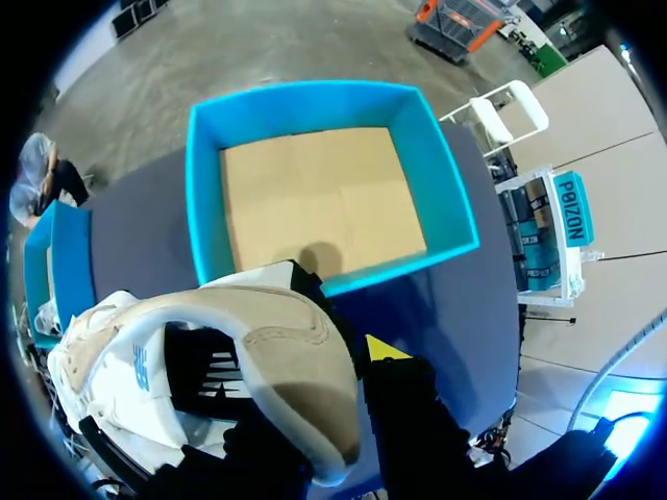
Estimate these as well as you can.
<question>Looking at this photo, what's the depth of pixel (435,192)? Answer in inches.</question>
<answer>About 14.0 inches</answer>
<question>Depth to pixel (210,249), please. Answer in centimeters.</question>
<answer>About 23.2 centimeters</answer>
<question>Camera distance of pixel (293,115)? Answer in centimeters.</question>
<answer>About 31.0 centimeters</answer>
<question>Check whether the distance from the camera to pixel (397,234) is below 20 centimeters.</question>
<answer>No</answer>
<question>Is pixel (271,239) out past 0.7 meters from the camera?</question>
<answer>No</answer>
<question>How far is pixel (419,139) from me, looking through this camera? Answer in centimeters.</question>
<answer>About 34.4 centimeters</answer>
